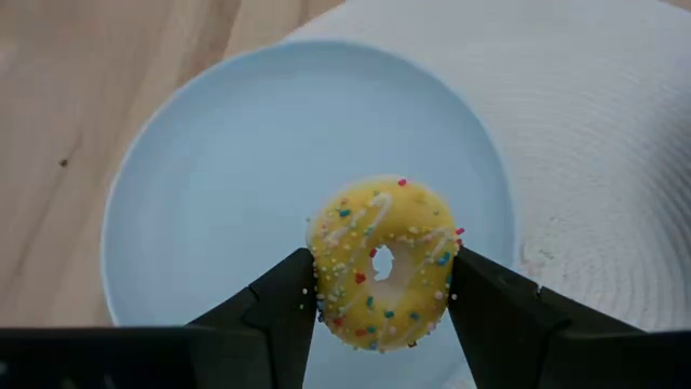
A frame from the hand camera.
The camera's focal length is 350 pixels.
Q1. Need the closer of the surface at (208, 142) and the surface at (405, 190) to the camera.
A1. The surface at (405, 190).

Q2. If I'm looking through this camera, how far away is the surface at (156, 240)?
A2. About 6.3 inches.

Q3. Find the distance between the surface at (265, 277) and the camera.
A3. About 3.1 inches.

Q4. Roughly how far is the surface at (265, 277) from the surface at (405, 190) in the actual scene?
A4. About 1.6 inches.

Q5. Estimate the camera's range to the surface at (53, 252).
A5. About 7.0 inches.

